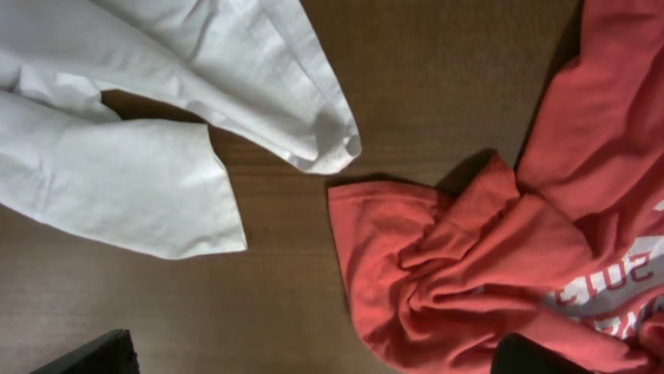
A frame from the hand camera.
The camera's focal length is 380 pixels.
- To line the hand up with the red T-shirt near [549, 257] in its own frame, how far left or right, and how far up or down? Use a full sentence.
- To center the red T-shirt near [549, 257] on the tool axis, the gripper moves 7.3 in to the right and 3.5 in down.
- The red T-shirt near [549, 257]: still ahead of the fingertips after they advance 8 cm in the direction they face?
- Yes
